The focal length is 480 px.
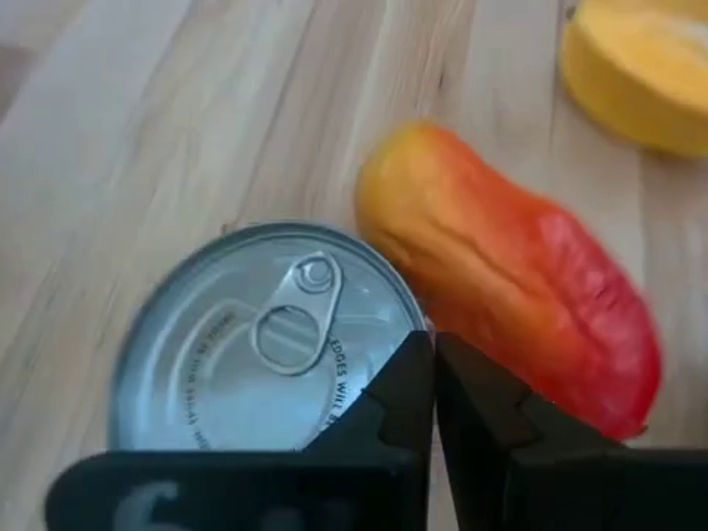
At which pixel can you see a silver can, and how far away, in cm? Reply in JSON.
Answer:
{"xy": [250, 347], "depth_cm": 13.8}

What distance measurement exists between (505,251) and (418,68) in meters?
0.121

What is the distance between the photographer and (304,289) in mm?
139

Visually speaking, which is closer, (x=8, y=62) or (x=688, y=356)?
(x=688, y=356)

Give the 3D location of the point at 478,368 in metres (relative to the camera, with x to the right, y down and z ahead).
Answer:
(0.022, 0.018, 0.083)

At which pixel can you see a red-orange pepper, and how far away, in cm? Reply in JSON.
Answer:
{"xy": [522, 297], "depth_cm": 13.6}

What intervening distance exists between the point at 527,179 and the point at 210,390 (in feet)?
0.493

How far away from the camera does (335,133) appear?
20.4 centimetres

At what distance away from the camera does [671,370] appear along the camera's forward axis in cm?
17.1

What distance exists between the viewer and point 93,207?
0.184 meters

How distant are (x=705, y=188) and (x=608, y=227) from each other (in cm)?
5.9

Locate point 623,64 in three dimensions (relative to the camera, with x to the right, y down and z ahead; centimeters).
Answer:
(10.4, -7.8, 17.6)

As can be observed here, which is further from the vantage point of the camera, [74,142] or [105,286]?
[74,142]

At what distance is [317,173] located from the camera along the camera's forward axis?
19.6cm

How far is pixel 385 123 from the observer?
0.208 meters

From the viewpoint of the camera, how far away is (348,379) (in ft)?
0.435

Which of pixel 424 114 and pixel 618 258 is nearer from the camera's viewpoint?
pixel 618 258

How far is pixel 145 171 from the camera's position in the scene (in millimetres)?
191

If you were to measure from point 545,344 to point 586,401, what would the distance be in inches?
0.77
